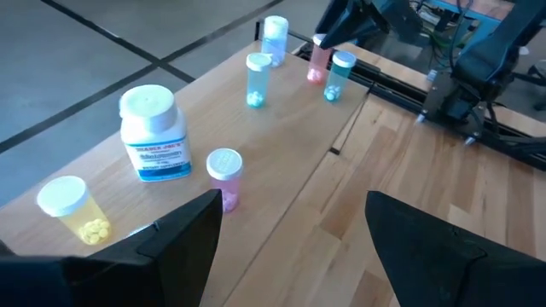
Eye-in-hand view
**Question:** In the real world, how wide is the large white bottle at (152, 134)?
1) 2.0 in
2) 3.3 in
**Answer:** 1

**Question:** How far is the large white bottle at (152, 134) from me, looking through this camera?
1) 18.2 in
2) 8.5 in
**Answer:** 2

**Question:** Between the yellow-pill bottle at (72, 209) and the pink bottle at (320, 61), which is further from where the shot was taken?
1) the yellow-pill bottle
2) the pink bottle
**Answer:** 2

